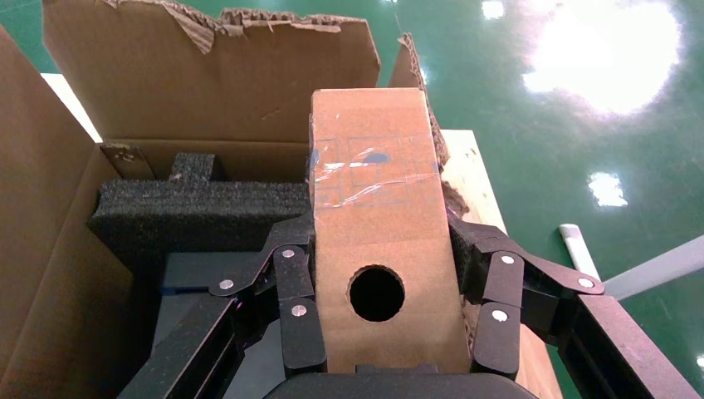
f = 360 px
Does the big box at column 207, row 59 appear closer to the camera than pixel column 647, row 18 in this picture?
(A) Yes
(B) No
A
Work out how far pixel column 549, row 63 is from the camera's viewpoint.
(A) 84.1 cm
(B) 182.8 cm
B
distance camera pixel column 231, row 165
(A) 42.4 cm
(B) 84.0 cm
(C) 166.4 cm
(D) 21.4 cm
A
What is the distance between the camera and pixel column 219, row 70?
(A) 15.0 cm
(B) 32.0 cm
B
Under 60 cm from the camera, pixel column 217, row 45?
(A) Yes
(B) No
A
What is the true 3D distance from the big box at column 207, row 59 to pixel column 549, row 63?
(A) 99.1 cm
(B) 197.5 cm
B
